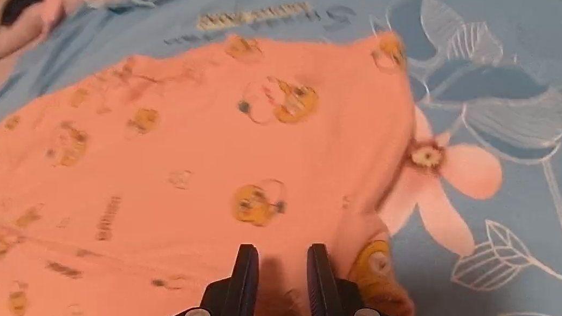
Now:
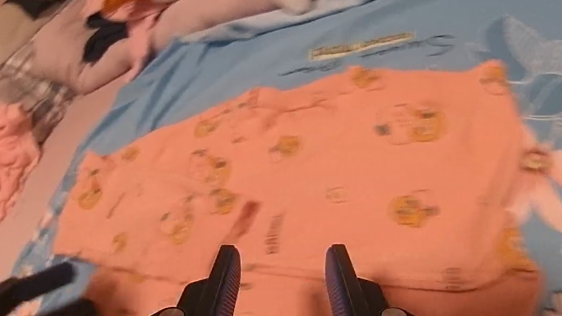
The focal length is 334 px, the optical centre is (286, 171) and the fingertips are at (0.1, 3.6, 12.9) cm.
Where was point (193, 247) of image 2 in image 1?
[38, 226]
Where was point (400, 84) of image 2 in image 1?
[278, 56]
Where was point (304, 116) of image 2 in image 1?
[170, 88]
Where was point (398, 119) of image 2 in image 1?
[266, 95]
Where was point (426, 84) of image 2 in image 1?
[307, 57]
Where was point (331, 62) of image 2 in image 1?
[217, 32]
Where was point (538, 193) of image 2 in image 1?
[426, 198]
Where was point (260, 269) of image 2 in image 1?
[90, 256]
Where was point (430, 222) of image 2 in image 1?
[275, 221]
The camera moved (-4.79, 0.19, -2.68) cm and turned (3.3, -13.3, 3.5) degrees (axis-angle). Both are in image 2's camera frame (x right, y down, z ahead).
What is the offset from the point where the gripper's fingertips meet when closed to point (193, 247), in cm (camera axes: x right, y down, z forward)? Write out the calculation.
Match in image 1: (38, 226)
Lens distortion: too large to triangulate
Depth by eye ≈ 23.1 cm
Right of the camera ≈ -6.7 cm
Down from the camera ≈ 5.5 cm
Offset = (right, down, depth) - fingertips = (-6.7, 5.5, 23.1) - (0.1, 3.6, 12.9) = (-6.8, 1.9, 10.2) cm
Between the fingers? no
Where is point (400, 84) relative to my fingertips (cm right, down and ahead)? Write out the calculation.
Match in image 1: (278, 56)
Lens distortion: too large to triangulate
Depth by eye ≈ 24.3 cm
Right of the camera ≈ 8.9 cm
Down from the camera ≈ -6.7 cm
Offset = (right, down, depth) - fingertips = (8.9, -6.7, 24.3) - (0.1, 3.6, 12.9) = (8.8, -10.3, 11.4) cm
Between the fingers? no
